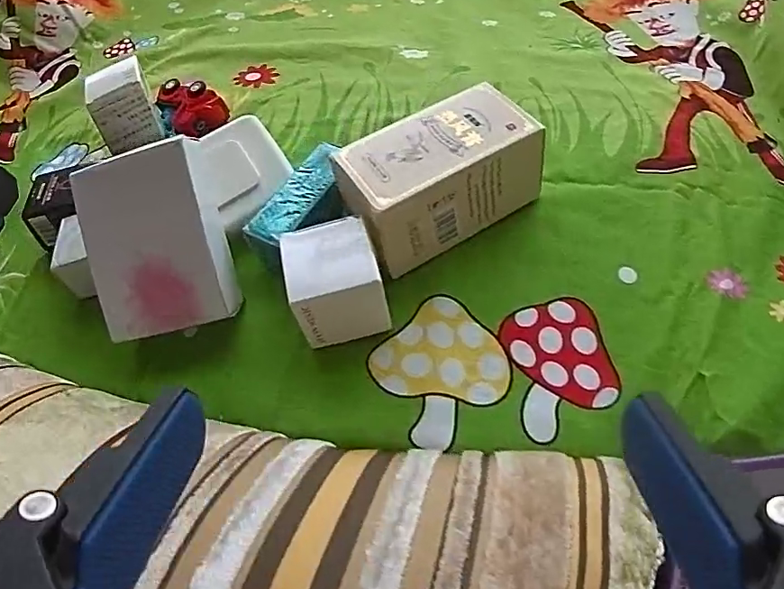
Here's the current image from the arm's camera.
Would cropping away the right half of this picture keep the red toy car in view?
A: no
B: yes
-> B
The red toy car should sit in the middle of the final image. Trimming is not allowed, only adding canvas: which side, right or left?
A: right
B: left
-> B
